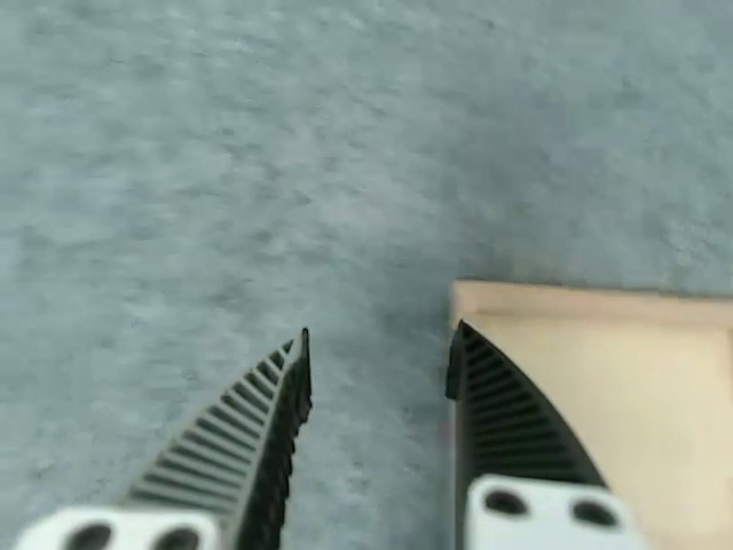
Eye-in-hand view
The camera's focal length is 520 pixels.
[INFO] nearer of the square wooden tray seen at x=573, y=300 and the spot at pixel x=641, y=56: the square wooden tray seen at x=573, y=300
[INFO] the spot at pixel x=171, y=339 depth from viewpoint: 7.2 in
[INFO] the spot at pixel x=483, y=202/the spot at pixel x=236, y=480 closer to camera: the spot at pixel x=236, y=480
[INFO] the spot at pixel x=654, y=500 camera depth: 7.4 in
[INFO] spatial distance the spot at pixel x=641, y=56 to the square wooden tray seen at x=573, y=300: 4.5 in
